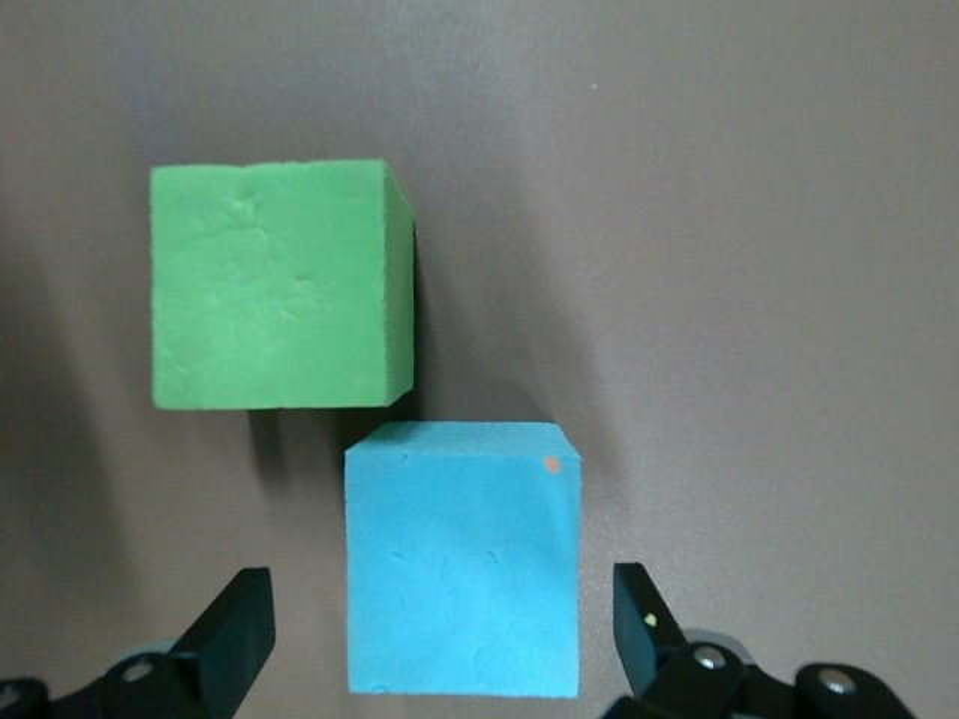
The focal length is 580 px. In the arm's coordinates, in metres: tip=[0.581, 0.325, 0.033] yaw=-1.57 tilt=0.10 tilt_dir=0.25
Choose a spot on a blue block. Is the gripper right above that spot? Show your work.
Blue block: at (463, 557)
Spot straight below the gripper: (444, 572)
Error right in the picture ≈ 0.007 m
Error up in the picture ≈ 0.012 m
Picture right, in the arm's axes = (cos(yaw), sin(yaw)) = (cos(-1.57), sin(-1.57)) = (0.001, -1.000)
Picture up, in the arm's axes = (-sin(yaw), cos(yaw)) = (1.000, 0.001)
Move = error right × picture right + error up × picture up = 0.007 × (0.001, -1.000) + 0.012 × (1.000, 0.001) = (0.012, -0.007) m
New position = tip + move = (0.581, 0.325) + (0.012, -0.007) = (0.593, 0.318) m
Length of the move = √(0.012² + (-0.007)²) = 0.014 m
Lined up (within 0.02 m)? 0.014 < 0.02, so yes
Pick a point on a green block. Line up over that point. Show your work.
Green block: at (280, 283)
Spot straight below the gripper: (444, 572)
Error right in the picture ≈ -0.037 m
Error up in the picture ≈ 0.080 m
Picture right, in the arm's axes = (cos(yaw), sin(yaw)) = (cos(-1.57), sin(-1.57)) = (0.001, -1.000)
Picture up, in the arm's axes = (-sin(yaw), cos(yaw)) = (1.000, 0.001)
Move = error right × picture right + error up × picture up = -0.037 × (0.001, -1.000) + 0.080 × (1.000, 0.001) = (0.080, 0.037) m
New position = tip + move = (0.581, 0.325) + (0.080, 0.037) = (0.661, 0.362) m
Length of the move = √(0.080² + 0.037²) = 0.088 m
Lined up already (within 0.02 m)? 0.088 ≥ 0.02, so no
